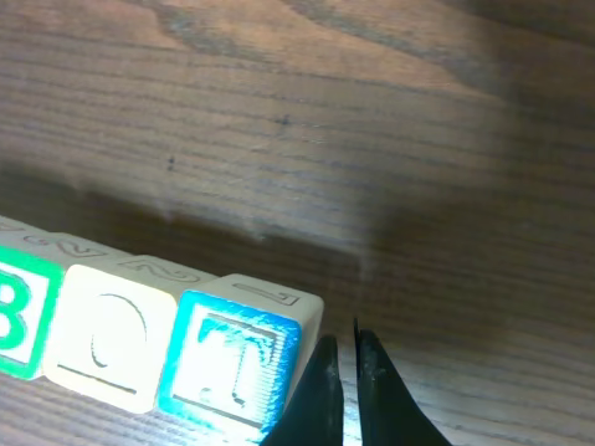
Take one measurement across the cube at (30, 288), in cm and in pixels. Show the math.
True size ≈ 3.8 cm
Edges: (3, 371), (49, 233)
Apparent size = sqrt((49 - 3)^2 + (371 - 233)^2) = 145 px
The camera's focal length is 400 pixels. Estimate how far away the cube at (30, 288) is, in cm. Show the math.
Distance from the camera = focal length * true size / apparent size = 400 * 3.8 / 145 = 10.5 cm
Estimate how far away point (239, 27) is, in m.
0.125
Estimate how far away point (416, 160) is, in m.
0.117
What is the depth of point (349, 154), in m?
0.119
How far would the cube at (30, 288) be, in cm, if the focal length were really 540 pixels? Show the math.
Distance from the camera = focal length * true size / apparent size = 540 * 3.8 / 145 = 14.2 cm
